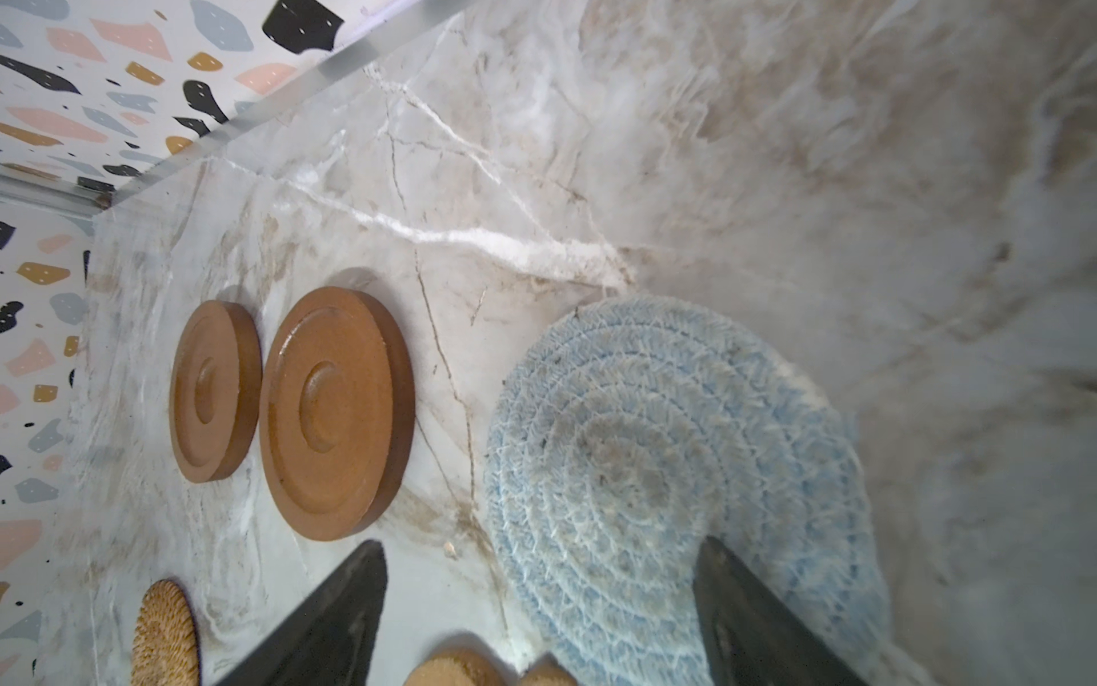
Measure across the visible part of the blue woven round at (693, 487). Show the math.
Actual size ≈ 10.3 cm
Edge pixels: (488, 510), (860, 470)
Size in pixels = sqrt((860 - 488)^2 + (510 - 470)^2) = 374 px
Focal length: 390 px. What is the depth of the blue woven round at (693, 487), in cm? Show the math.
Depth = focal length * actual size / size in pixels = 390 * 10.3 / 374 = 10.7 cm
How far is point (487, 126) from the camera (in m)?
0.156
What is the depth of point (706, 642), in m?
0.091
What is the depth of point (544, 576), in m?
0.119
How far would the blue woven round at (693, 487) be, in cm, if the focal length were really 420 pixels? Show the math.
Depth = focal length * actual size / size in pixels = 420 * 10.3 / 374 = 11.6 cm
